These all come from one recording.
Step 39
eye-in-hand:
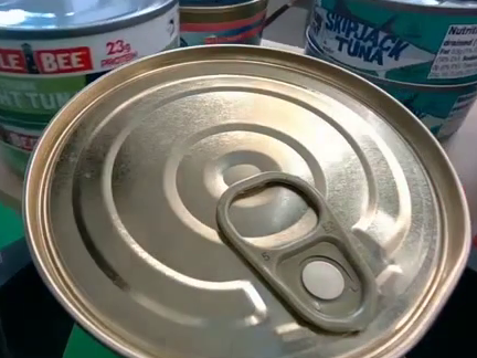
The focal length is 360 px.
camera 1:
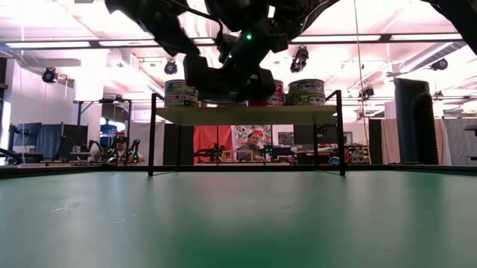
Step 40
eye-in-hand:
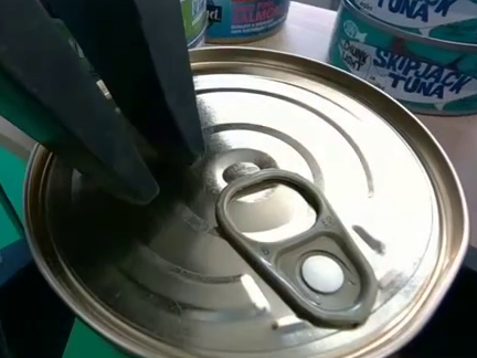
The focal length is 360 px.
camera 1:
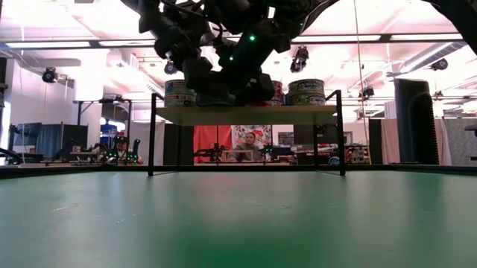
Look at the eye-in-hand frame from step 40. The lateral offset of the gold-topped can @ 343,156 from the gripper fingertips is 2.3cm right.
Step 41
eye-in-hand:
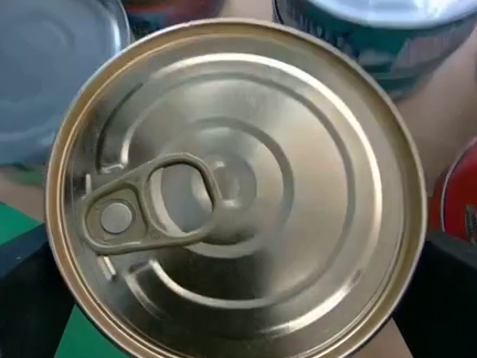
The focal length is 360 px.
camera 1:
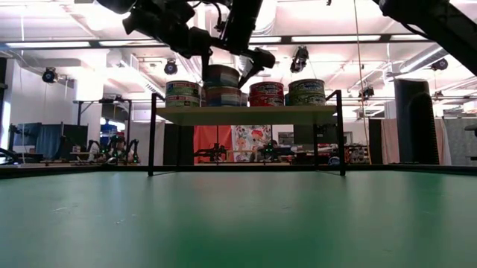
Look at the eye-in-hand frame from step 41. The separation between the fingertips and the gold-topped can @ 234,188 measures 2.7cm.
